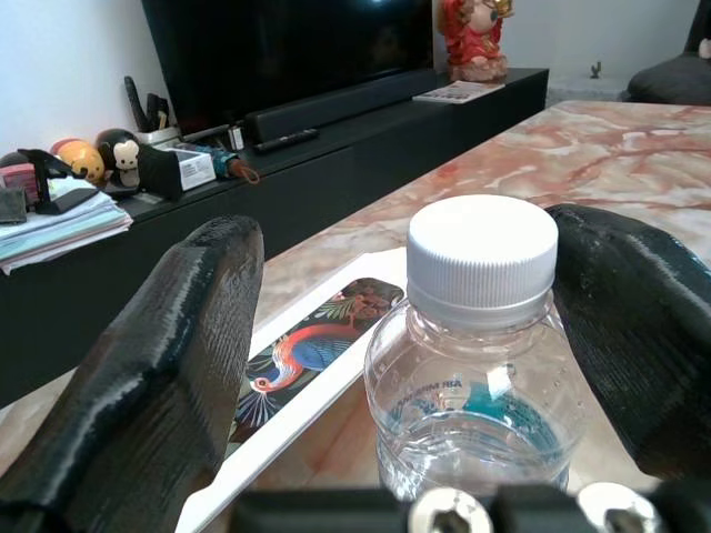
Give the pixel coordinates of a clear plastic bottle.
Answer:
(480, 365)

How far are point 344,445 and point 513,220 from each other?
158 mm

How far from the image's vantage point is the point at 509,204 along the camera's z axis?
8.9 cm

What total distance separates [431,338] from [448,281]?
17 millimetres

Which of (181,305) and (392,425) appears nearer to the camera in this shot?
(181,305)

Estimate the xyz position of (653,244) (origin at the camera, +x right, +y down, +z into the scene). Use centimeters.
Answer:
(4.7, -0.2, 7.0)

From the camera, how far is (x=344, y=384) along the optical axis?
0.624 feet

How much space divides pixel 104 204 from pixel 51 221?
0.302ft

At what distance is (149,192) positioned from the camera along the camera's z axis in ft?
3.320

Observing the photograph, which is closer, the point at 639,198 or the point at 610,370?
the point at 610,370

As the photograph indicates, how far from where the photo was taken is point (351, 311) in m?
0.234

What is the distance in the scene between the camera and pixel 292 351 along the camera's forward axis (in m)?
0.212

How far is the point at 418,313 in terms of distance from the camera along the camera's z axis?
0.293ft

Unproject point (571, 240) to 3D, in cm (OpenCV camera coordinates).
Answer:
(4.0, -0.3, 8.3)

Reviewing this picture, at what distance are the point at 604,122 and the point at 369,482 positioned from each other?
57.6 cm

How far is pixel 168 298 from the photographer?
0.063 metres

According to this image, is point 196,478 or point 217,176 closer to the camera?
point 196,478

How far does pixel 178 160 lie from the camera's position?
935 millimetres
